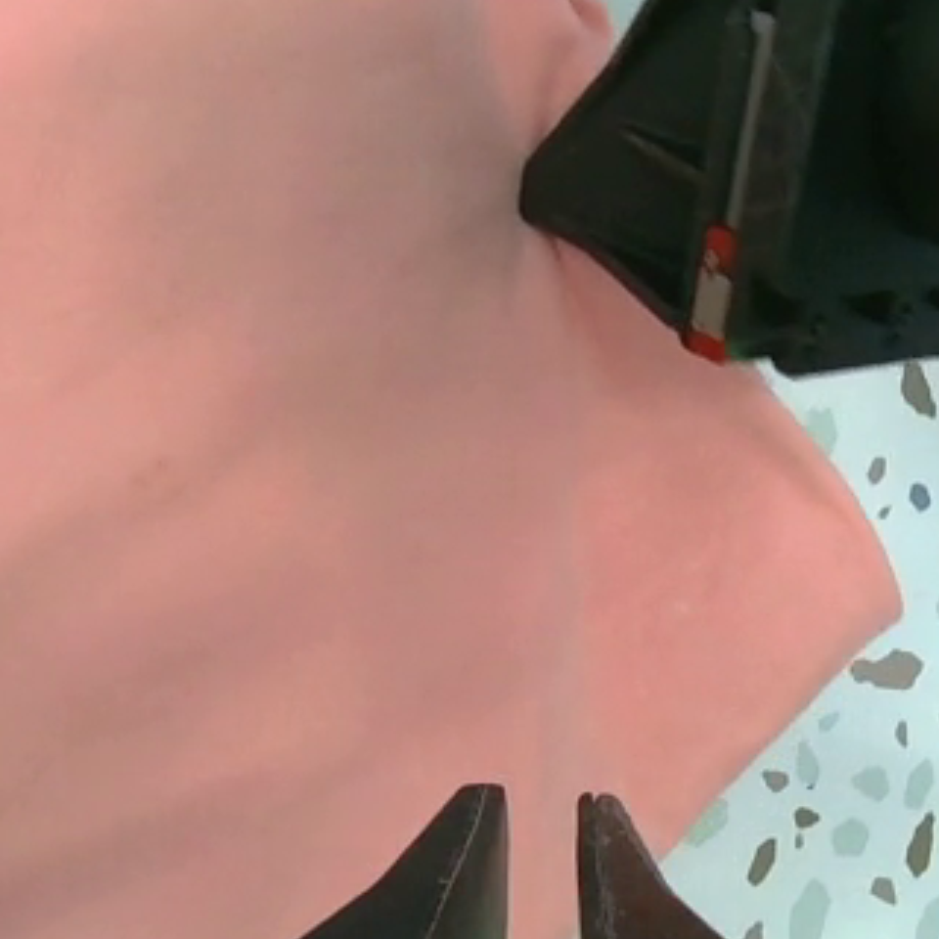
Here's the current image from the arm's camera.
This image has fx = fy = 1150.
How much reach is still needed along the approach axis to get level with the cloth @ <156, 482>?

About 6.9cm

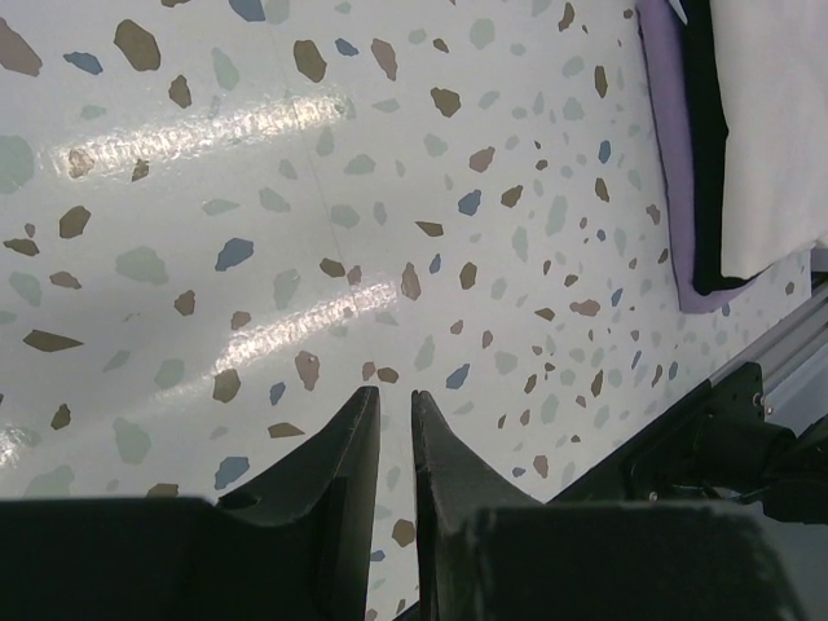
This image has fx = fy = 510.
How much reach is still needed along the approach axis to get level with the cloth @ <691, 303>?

About 19.6cm

